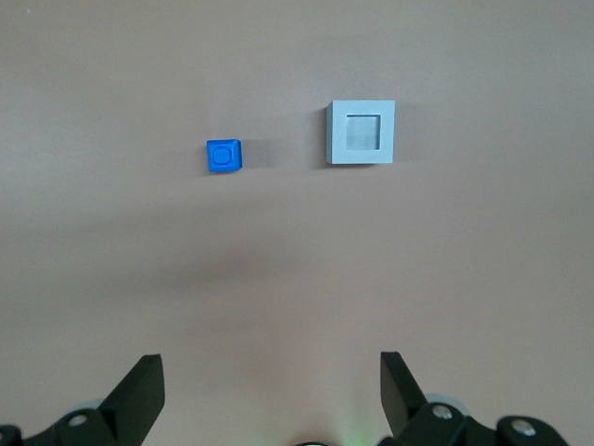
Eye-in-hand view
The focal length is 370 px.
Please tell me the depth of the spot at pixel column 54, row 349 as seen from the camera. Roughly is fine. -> 665mm
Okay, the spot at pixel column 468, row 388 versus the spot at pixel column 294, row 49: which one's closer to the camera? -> the spot at pixel column 294, row 49
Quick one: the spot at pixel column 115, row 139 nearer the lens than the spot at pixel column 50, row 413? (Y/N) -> Y
